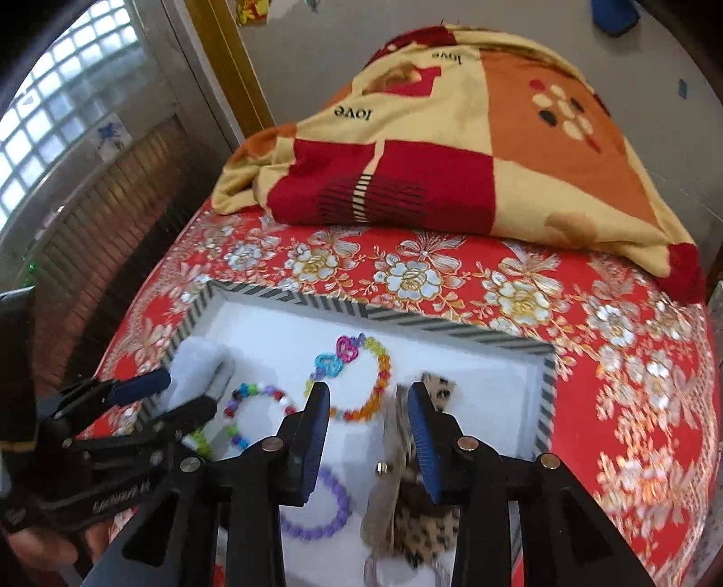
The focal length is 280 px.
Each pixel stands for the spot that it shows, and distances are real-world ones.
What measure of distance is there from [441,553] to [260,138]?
0.535 metres

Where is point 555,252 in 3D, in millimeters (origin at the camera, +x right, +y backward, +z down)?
(209, -246, -74)

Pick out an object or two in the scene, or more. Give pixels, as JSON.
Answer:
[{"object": "rainbow bracelet", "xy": [361, 384]}]

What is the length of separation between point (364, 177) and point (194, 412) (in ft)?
0.902

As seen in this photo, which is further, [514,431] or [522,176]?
[522,176]

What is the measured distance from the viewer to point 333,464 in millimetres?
185

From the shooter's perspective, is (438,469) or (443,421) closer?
(438,469)

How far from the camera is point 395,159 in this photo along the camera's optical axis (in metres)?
0.276

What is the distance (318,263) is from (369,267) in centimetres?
5.9

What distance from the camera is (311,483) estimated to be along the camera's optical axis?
0.240 ft

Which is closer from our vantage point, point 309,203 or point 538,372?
point 538,372

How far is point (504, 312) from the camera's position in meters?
0.224

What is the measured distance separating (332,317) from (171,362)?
0.160 metres

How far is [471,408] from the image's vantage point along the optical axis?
0.617 feet

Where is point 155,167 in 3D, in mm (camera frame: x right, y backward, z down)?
(-441, -398, -323)

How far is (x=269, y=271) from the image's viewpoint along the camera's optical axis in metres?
0.306

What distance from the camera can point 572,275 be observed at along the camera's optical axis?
227 millimetres

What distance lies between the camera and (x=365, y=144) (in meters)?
0.308
